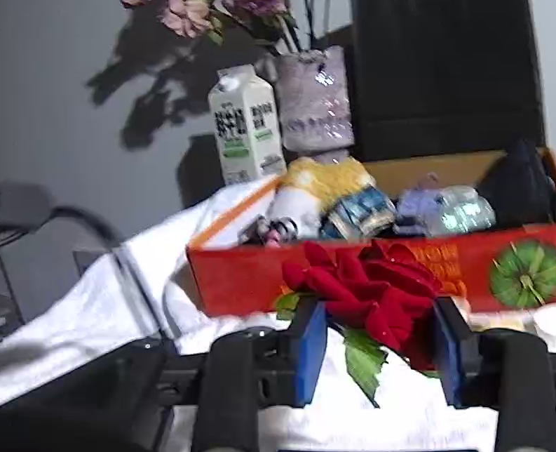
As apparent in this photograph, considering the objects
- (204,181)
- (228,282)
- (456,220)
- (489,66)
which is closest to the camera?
(456,220)

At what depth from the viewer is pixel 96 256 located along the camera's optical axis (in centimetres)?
136.3

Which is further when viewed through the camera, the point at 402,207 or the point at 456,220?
the point at 402,207

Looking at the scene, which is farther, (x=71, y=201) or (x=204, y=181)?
(x=71, y=201)

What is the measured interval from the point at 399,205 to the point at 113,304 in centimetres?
31.4

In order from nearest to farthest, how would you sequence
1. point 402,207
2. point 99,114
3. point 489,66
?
point 402,207
point 489,66
point 99,114

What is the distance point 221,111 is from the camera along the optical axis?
2.470ft

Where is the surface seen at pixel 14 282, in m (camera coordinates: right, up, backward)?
(-0.978, -0.218, -1.740)

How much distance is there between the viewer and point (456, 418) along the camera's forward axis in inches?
10.74

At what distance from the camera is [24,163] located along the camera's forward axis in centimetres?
143.4

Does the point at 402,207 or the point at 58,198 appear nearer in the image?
the point at 402,207

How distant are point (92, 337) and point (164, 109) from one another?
2.197ft

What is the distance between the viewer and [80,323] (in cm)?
51.0

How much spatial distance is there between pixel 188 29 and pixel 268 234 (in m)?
0.336

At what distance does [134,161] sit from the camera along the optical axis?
115.1 cm

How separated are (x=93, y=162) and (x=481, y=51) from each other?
97.0cm

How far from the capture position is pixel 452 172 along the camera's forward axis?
55.0 centimetres

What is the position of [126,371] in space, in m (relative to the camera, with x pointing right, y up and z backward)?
(-0.026, -0.024, -0.084)

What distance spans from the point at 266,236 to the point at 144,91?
68.0 centimetres

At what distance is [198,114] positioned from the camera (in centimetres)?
100.5

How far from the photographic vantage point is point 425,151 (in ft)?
2.180

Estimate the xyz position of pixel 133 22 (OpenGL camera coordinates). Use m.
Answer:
(-0.322, 0.419, -1.026)

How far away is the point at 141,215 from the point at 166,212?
0.087 metres
